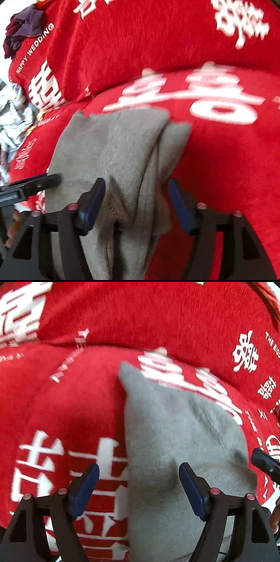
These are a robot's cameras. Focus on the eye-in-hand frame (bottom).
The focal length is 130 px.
farther from viewpoint the spot at (x=122, y=338) vs the spot at (x=37, y=413) ... spot at (x=122, y=338)
distant one of the red blanket near (x=62, y=411), the spot at (x=156, y=457) ... red blanket near (x=62, y=411)
estimated depth of the spot at (x=168, y=337) (cm) ... 33.3
the grey garment near (x=181, y=437) to the spot at (x=146, y=494) depth separation (cm) ... 4.5
the spot at (x=103, y=493) camera depth (cm) ... 14.2
lens-to-spot at (x=176, y=480) distance (cm) ... 12.2
